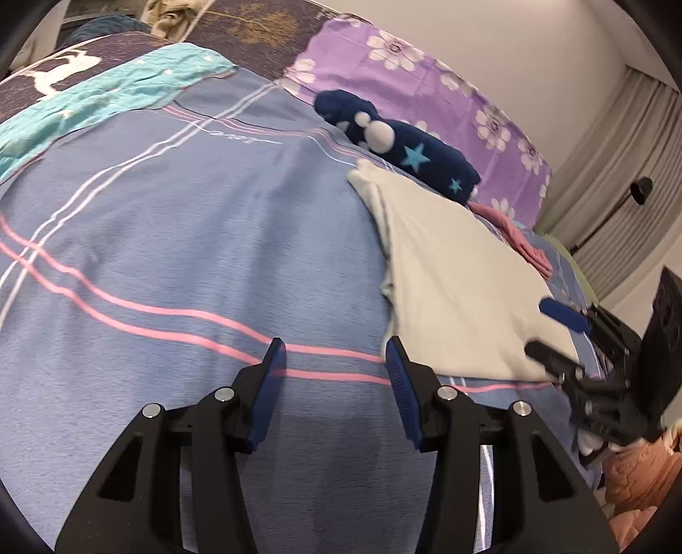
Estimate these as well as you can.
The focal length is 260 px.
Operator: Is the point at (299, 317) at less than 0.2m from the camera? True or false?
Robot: True
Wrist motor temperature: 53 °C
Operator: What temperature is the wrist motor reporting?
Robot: The wrist motor is reporting 53 °C.
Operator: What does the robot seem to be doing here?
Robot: Folding or tidying cloth on a bed
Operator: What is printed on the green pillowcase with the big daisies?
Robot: The pillowcase with the big daisies is purple, not green, and the daisies themselves are its print.
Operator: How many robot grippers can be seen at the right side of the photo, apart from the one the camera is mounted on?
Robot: There is one other gripper, at the right side.
